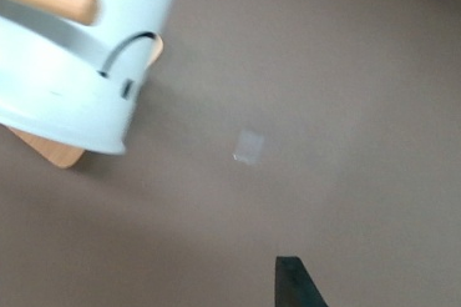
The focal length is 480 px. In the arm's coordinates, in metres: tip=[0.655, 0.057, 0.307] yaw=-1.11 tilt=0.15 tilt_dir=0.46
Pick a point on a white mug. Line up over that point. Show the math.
White mug: at (64, 80)
Where the gripper would land: (156, 168)
Gap right in the picture ~ -0.029 m
Gap up in the picture ~ 0.067 m
Picture right, in the arm's axes = (cos(yaw), sin(yaw)) = (cos(-1.11), sin(-1.11)) = (0.445, -0.896)
Picture up, in the arm's axes = (-sin(yaw), cos(yaw)) = (0.896, 0.445)
Move = gap right * picture right + gap up * picture up = -0.029 * (0.445, -0.896) + 0.067 * (0.896, 0.445) = (0.047, 0.056) m
Target = tip + move = (0.655, 0.057) + (0.047, 0.056) = (0.702, 0.113) m
Length of the move = sqrt(0.047**2 + 0.056**2) = 0.073 m
Lined up to begin with (within 0.02 m)? 0.073 >= 0.02, so no
